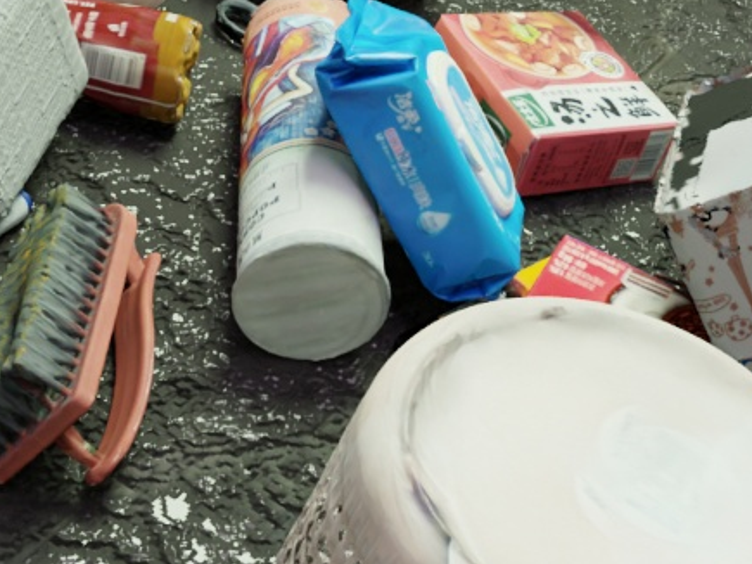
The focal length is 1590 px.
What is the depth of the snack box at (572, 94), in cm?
89.6
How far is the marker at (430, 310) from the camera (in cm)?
77.8
